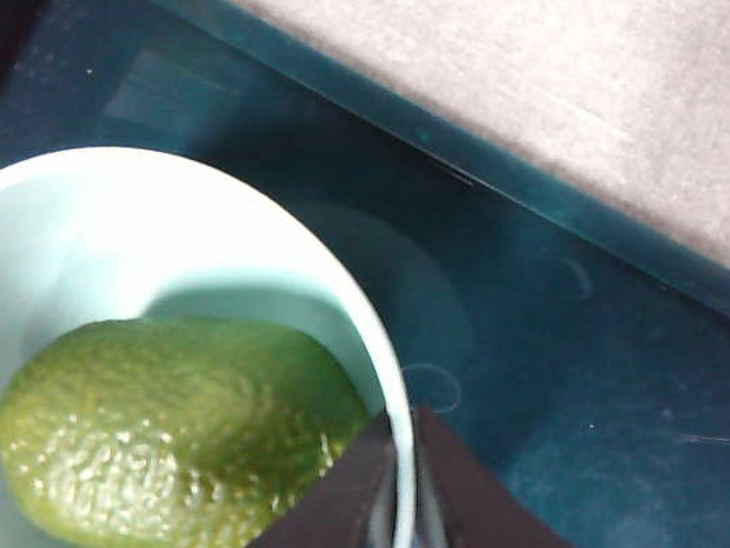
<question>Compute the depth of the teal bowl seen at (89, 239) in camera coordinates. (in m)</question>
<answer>0.148 m</answer>
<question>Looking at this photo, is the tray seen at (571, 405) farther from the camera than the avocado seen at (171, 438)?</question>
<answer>Yep</answer>
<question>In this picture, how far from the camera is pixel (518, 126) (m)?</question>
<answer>0.157 m</answer>
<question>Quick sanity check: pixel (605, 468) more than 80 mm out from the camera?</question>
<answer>Yep</answer>
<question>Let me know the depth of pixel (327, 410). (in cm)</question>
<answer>13.2 cm</answer>
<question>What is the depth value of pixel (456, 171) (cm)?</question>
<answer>15.8 cm</answer>
